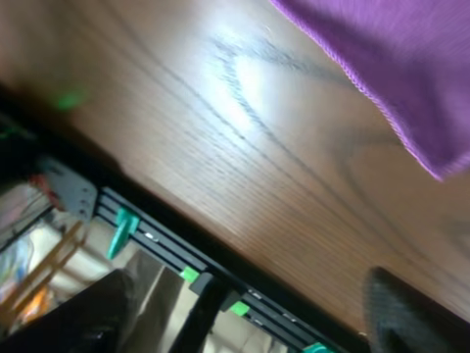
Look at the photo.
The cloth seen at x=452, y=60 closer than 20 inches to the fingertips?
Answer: yep
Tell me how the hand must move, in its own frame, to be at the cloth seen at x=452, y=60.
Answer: 4.4 inches to the right, 2.2 inches up, 4.3 inches forward
